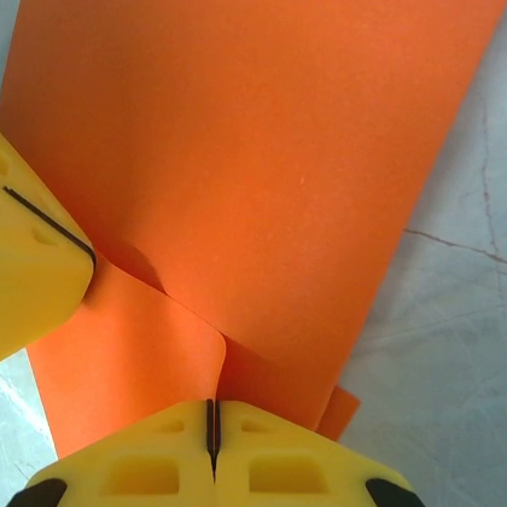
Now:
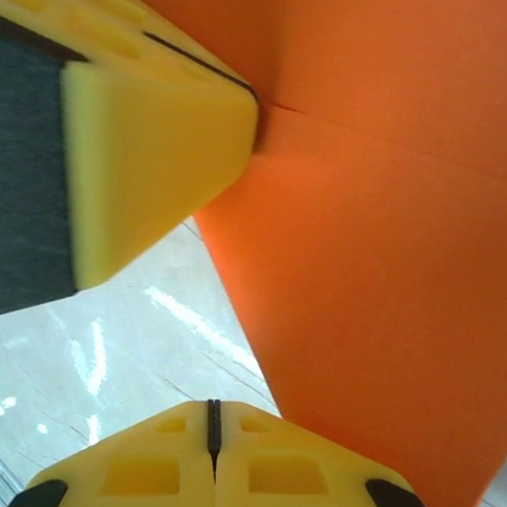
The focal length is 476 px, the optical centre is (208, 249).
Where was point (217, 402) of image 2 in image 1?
on the gripper
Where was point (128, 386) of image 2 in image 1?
out of view
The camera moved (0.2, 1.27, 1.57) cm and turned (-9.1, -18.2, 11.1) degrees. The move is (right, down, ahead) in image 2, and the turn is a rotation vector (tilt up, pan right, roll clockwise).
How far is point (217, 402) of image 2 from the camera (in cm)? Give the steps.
In image 1: it moves with the camera, so can't triangulate
Depth by eye ≈ 8.9 cm
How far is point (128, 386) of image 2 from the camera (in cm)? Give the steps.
In image 1: out of view, so can't triangulate
Depth by eye ≈ 15.1 cm
